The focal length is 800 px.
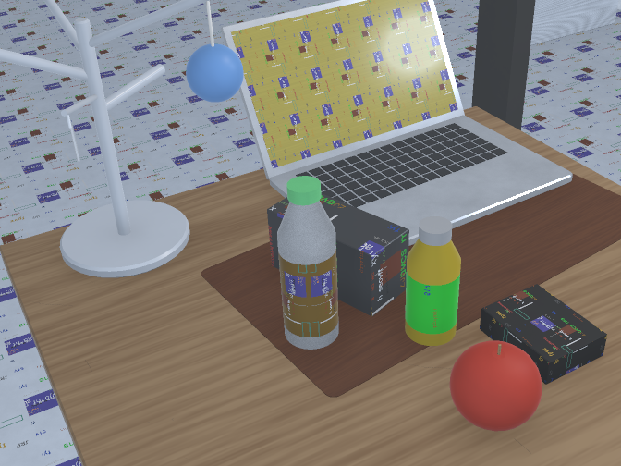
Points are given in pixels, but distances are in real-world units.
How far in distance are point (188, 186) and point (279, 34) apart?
1.786 m

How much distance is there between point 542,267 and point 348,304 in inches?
8.68

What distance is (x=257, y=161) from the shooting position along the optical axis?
292.2 centimetres

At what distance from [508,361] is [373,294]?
0.600 ft

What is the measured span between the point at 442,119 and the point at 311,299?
50.7 centimetres

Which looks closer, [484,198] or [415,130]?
[484,198]

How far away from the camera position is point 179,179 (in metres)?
2.832

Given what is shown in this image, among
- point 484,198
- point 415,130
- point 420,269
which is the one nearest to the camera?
point 420,269

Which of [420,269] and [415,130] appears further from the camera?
[415,130]

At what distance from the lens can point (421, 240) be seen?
2.384 ft

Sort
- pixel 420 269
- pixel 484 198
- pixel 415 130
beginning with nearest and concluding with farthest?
pixel 420 269, pixel 484 198, pixel 415 130

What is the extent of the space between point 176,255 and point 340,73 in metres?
0.351

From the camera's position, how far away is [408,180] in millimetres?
1016

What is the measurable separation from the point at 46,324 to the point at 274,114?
40.1cm

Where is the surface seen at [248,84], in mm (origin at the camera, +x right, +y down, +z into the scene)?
(-80, -191, 1029)

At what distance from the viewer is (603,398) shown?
70.7cm

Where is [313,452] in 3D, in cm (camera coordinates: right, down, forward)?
(0.3, 18.4, 67.0)

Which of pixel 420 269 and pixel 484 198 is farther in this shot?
pixel 484 198

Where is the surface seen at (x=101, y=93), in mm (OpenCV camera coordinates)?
(-221, -147, 843)

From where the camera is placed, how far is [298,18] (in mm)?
1061

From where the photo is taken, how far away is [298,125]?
1.059 m

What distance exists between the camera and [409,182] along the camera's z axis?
39.83 inches

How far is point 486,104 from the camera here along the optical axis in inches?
92.28
